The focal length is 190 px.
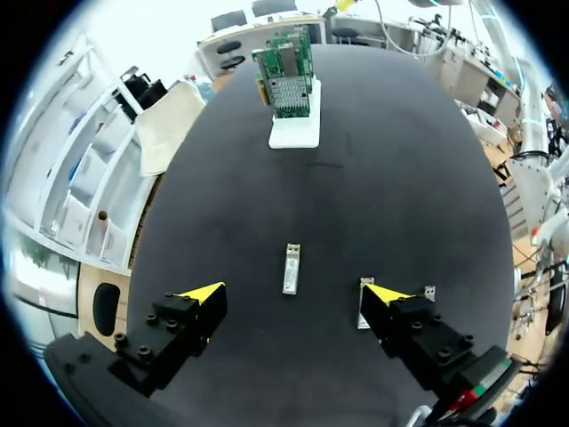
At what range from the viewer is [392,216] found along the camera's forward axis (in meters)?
0.214

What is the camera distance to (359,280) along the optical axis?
191 mm

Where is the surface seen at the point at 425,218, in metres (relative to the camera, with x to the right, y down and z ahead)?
(0.176, 0.001, 0.204)

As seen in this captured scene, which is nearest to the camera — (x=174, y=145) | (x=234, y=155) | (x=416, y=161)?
(x=416, y=161)

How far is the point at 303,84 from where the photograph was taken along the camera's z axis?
20.4 cm

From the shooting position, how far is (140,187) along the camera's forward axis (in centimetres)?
119.3

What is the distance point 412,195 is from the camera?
0.220 m

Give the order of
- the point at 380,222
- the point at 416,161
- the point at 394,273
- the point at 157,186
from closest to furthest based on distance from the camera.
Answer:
the point at 394,273 → the point at 380,222 → the point at 416,161 → the point at 157,186

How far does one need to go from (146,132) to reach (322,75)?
1195 mm

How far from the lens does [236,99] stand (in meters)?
0.379

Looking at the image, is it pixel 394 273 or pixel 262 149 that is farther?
pixel 262 149

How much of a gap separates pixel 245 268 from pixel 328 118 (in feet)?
0.918

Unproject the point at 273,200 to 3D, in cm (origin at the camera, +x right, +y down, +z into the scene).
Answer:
(-2.6, -2.3, 24.7)

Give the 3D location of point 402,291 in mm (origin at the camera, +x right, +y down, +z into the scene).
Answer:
(125, 84, 177)

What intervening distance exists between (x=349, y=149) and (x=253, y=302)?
252 millimetres

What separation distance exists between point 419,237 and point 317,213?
0.136 metres

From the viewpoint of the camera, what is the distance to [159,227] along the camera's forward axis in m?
0.261

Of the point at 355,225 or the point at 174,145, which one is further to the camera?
the point at 174,145

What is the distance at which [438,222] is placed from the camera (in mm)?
198

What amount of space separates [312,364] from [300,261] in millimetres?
123

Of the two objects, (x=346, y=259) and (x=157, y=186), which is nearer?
(x=346, y=259)

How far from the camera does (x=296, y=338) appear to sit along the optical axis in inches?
6.89

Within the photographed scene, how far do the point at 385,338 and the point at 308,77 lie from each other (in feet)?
1.122
